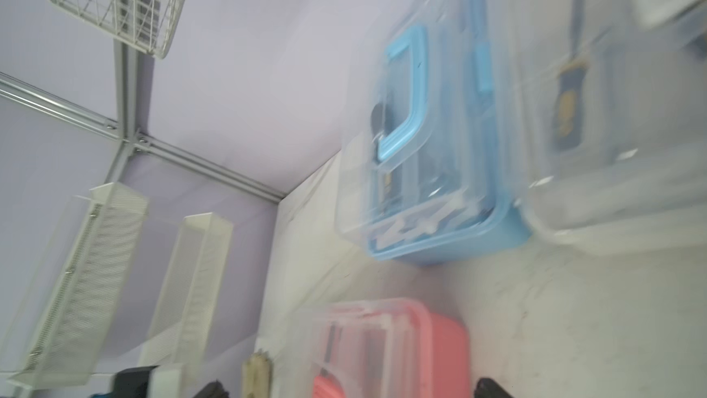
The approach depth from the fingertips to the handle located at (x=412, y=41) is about 25.7 cm.
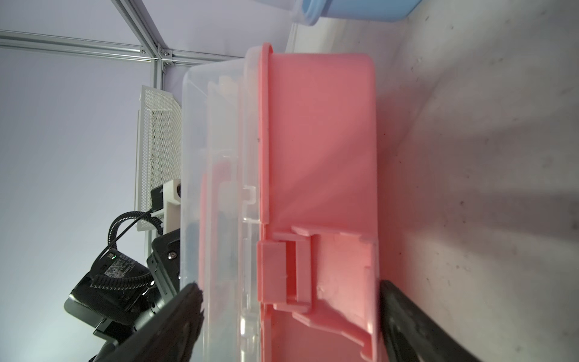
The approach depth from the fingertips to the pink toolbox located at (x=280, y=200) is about 1.6 cm.
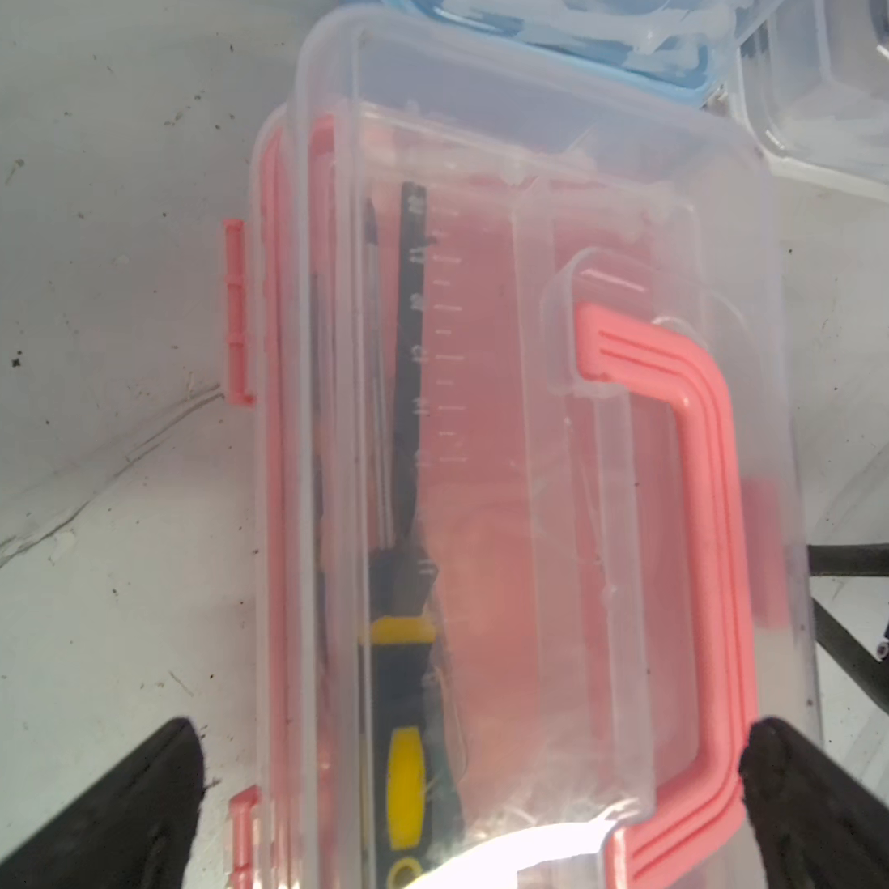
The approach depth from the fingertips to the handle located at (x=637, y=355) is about 6.5 cm.
